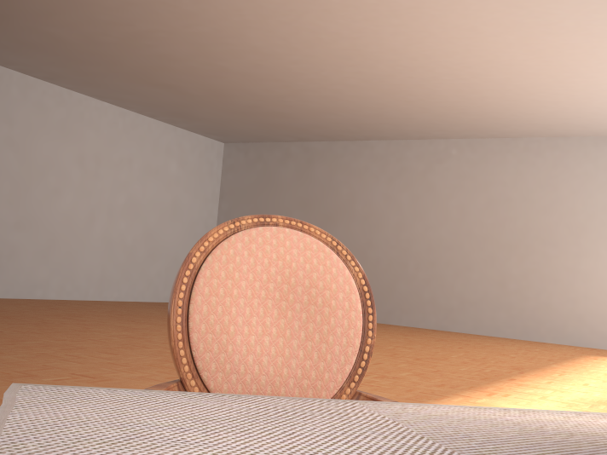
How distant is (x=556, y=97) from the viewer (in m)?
12.2

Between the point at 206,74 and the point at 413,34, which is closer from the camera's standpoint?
the point at 413,34

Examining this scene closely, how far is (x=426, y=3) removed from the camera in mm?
8652

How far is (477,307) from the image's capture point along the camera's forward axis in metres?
15.4

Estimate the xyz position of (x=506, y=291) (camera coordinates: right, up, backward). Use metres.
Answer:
(4.03, -1.29, -15.20)

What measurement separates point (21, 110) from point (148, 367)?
29.1 feet

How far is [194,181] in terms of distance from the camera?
17.8 m

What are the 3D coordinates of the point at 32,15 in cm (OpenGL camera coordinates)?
(-362, 283, -1007)

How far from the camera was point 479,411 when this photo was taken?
897 mm

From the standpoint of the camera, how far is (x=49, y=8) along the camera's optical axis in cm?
975

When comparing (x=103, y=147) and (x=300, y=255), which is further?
(x=103, y=147)

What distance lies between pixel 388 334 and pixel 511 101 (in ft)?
14.2

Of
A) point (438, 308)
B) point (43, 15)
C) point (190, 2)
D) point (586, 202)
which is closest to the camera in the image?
point (190, 2)

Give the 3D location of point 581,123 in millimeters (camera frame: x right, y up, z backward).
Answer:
(4942, 1833, -13818)

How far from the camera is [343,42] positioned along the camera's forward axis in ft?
33.5

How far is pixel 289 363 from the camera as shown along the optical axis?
4.39 ft

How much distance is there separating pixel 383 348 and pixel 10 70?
814 cm

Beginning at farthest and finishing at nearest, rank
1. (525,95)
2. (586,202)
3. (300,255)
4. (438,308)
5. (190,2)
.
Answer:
(438,308)
(586,202)
(525,95)
(190,2)
(300,255)

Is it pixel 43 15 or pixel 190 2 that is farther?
pixel 43 15

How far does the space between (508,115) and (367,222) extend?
428 centimetres

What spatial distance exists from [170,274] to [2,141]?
541cm

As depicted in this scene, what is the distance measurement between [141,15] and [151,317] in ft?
15.0

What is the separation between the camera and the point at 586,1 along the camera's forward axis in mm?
8257
